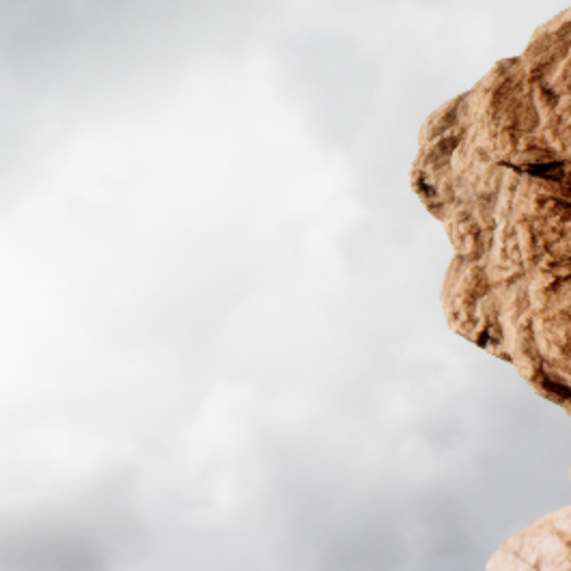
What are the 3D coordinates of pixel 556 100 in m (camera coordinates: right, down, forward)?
(8.19, -5.54, 20.11)

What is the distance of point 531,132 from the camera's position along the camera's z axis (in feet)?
67.2

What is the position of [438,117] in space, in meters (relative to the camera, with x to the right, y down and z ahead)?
(8.51, -9.06, 35.97)

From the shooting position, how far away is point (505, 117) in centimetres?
2112

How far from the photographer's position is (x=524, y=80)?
2109 cm

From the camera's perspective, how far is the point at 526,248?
21.6 meters

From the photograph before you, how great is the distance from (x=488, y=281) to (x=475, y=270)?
71cm

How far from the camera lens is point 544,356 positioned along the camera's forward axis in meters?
21.8

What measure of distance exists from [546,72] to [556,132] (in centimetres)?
227

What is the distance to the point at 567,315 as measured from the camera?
67.7ft

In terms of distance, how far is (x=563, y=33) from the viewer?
20.9 meters

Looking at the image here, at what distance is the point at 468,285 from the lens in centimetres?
2623

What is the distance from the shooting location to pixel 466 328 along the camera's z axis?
26.7 metres

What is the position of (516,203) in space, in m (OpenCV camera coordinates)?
(7.52, -2.73, 21.87)
